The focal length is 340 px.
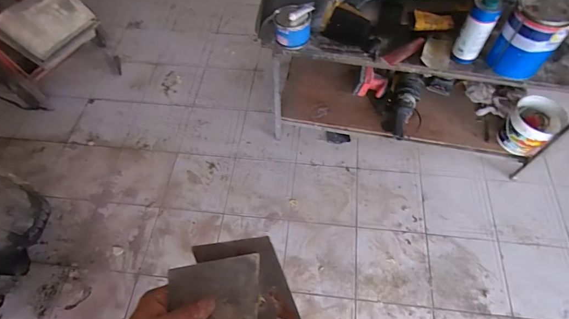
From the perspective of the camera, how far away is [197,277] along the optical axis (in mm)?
374

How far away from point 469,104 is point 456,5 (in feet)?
1.786

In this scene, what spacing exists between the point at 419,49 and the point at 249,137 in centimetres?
88.5

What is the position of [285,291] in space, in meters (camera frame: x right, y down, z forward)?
(0.002, 0.146, 0.372)

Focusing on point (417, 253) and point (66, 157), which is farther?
point (66, 157)

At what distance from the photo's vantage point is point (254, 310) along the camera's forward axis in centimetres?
38.3

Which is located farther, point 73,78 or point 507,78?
point 73,78

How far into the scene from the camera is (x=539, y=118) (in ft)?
4.614

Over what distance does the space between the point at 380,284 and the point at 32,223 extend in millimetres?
1294

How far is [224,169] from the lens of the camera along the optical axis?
63.80 inches

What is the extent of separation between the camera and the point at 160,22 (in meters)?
2.184

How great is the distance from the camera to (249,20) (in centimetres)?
214.4

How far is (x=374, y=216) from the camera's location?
148.1 centimetres

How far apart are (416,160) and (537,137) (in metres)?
0.463

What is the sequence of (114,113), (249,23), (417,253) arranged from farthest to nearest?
(249,23) > (114,113) > (417,253)

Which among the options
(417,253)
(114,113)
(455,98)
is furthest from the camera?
(114,113)

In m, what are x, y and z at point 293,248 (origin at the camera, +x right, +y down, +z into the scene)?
(0.038, 0.376, 1.418)

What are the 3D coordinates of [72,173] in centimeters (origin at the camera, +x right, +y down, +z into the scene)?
(-100.8, 6.8, 162.6)

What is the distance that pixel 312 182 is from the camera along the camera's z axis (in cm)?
157.4

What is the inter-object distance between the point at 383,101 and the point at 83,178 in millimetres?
1453

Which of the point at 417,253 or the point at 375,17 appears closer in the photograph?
the point at 375,17

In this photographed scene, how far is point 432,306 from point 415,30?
1.025 m

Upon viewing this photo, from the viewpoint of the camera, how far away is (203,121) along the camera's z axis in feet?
5.812
